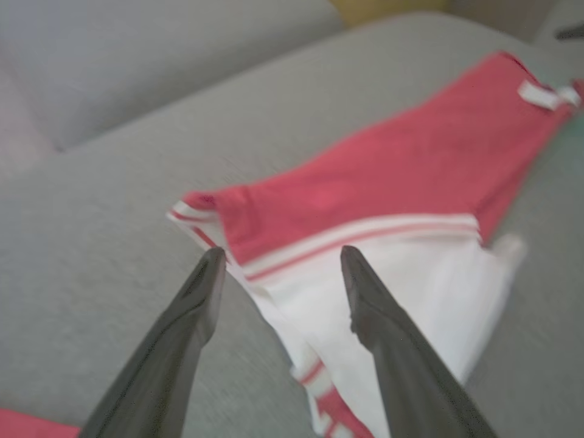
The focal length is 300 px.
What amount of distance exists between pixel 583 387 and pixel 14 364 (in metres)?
0.35

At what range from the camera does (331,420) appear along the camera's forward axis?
0.15m

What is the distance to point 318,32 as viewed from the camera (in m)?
0.59

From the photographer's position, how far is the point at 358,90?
0.37m

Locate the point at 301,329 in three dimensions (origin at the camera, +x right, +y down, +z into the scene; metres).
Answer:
(0.006, 0.067, 0.177)

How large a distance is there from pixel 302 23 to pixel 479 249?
0.56 metres

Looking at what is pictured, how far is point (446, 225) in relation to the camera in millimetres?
230

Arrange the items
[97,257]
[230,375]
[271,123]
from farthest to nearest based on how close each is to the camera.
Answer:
[271,123], [97,257], [230,375]

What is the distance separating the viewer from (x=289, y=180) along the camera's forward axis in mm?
249

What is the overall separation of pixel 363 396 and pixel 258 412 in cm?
5.7

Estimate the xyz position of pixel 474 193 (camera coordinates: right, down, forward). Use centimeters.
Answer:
(15.3, -2.2, 25.4)

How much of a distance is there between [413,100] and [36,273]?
0.40m

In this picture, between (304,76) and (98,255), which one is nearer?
(98,255)

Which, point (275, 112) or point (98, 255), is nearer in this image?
point (98, 255)

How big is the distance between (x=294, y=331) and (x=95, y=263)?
0.15 m

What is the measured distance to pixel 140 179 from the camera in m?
0.26

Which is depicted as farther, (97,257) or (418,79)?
(418,79)

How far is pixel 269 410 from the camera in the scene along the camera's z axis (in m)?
0.15

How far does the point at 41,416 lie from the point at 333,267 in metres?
0.19

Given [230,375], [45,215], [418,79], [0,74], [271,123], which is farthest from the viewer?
[0,74]

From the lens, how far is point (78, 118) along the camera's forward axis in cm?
43.2

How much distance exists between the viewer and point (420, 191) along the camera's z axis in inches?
9.87

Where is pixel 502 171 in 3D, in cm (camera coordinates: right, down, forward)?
(19.1, -4.3, 27.3)
